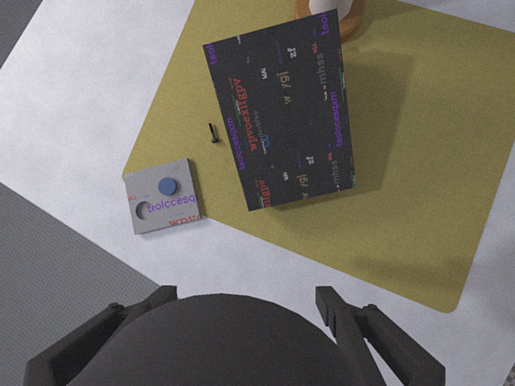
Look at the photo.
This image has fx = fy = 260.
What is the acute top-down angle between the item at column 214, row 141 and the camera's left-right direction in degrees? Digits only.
73
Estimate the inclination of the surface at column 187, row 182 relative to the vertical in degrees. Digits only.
89
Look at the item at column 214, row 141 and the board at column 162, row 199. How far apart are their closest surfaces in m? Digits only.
0.04
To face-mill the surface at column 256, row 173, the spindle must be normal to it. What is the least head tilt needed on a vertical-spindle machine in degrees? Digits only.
27
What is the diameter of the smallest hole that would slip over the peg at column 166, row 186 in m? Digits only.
0.02
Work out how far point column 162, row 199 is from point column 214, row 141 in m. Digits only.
0.10
